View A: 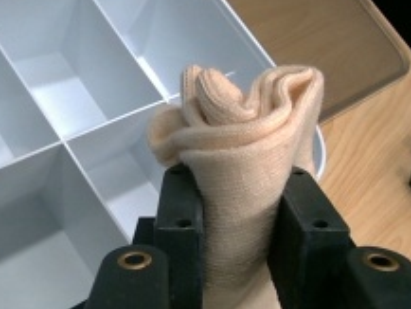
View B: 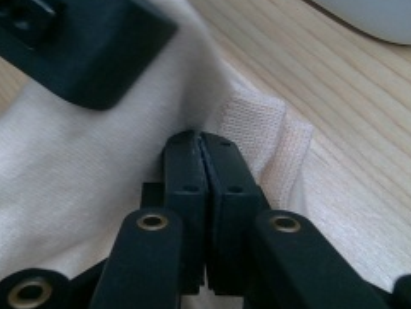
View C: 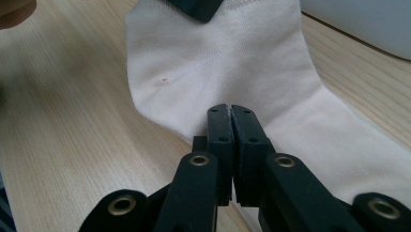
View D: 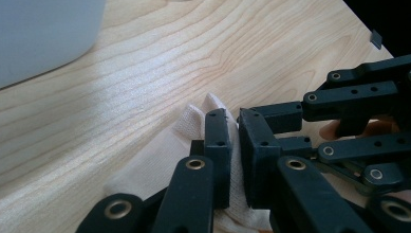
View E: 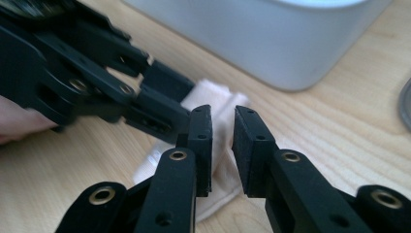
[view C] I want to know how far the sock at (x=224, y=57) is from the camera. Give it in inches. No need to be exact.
4 inches.
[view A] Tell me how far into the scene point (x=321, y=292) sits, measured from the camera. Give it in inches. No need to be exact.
3 inches.
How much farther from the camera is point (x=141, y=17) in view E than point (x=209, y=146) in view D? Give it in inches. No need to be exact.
7 inches.
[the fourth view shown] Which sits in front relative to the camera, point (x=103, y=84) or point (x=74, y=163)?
Point (x=74, y=163).
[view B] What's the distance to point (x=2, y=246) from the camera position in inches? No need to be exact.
3 inches.
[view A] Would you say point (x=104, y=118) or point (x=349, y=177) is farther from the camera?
Point (x=349, y=177).
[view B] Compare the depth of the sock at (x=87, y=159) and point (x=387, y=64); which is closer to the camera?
The sock at (x=87, y=159).
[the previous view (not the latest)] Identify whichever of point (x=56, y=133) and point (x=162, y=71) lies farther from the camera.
Point (x=162, y=71).
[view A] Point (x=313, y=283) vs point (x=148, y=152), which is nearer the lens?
Point (x=313, y=283).
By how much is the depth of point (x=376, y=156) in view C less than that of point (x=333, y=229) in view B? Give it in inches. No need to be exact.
1 inch.
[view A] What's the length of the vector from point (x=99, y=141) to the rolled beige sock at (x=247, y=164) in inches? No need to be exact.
5 inches.
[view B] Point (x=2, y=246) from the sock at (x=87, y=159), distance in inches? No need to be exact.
1 inch.
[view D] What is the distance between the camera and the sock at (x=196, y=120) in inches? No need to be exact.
5 inches.
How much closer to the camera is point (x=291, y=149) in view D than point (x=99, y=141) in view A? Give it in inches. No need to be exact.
3 inches.
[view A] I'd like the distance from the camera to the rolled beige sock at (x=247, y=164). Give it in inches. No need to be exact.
3 inches.
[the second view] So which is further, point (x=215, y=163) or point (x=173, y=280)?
Point (x=215, y=163).
